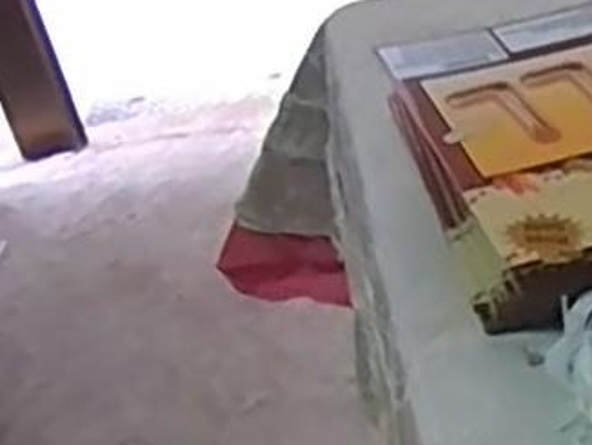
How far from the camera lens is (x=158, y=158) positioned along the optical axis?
1.850 meters

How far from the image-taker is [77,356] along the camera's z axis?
1582mm

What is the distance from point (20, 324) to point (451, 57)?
1194mm

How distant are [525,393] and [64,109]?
1585 mm

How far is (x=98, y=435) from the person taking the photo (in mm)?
1462

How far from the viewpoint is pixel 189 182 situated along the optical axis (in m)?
1.774

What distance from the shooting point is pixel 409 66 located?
20.97 inches

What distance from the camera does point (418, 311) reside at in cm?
47.9

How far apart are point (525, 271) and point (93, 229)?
55.22 inches

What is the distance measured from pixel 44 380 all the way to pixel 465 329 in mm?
1167

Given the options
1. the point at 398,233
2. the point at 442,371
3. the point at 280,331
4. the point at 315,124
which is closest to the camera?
the point at 442,371

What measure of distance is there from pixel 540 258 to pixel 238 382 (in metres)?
1.076

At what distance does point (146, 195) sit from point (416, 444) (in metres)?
1.390

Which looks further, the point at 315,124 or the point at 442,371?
the point at 315,124

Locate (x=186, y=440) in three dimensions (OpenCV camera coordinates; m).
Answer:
(-0.133, 0.267, 1.430)

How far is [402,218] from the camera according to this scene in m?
0.513

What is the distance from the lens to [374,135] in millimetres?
566

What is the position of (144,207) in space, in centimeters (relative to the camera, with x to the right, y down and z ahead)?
(-22.8, -2.2, 177.5)

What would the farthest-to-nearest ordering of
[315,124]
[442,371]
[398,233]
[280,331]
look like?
[280,331] → [315,124] → [398,233] → [442,371]

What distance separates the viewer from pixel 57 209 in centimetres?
182.5

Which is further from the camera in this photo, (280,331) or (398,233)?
(280,331)

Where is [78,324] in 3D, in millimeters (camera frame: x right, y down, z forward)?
(-295, 139, 1614)

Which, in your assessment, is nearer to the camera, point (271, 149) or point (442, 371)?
point (442, 371)
